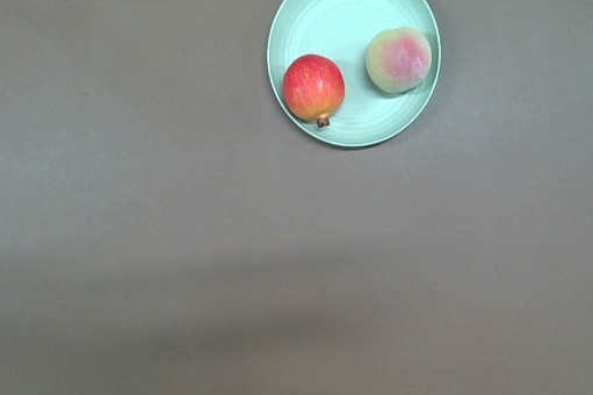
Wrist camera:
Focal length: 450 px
The real-world width of the pomegranate at pixel <312, 79> is close to 7.8cm.
The camera depth at the pomegranate at pixel <312, 79> is 54.3cm.
By my estimate, the plate is 58.6cm from the camera.
